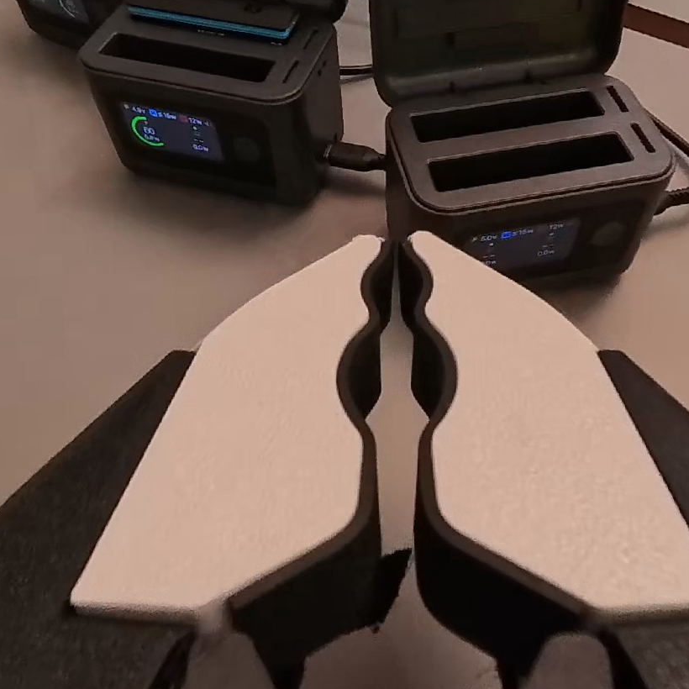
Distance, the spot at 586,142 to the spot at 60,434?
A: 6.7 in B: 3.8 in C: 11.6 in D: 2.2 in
A
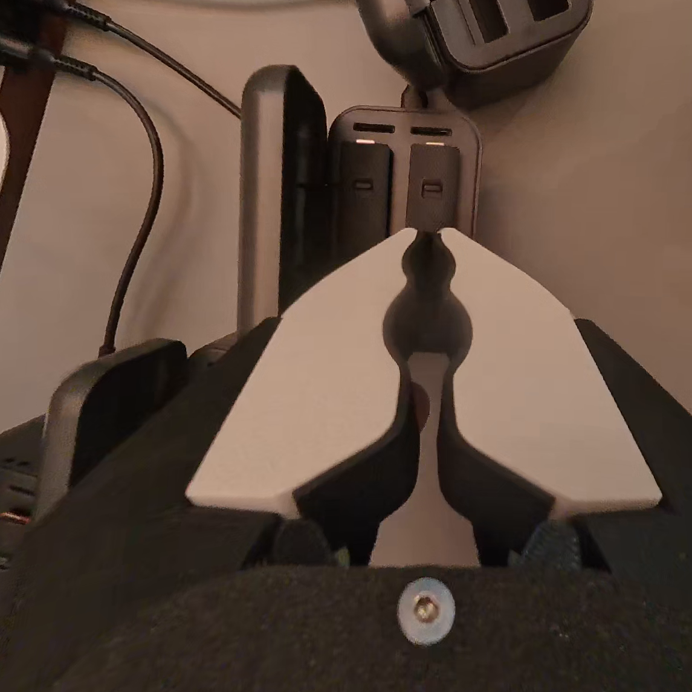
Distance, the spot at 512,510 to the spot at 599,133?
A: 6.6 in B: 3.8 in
A
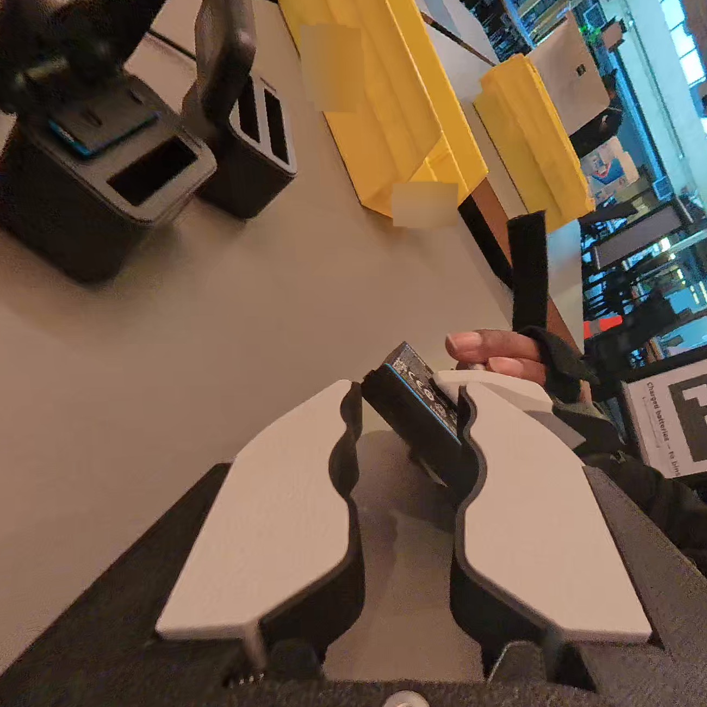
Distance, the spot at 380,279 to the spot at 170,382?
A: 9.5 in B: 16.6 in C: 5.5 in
A
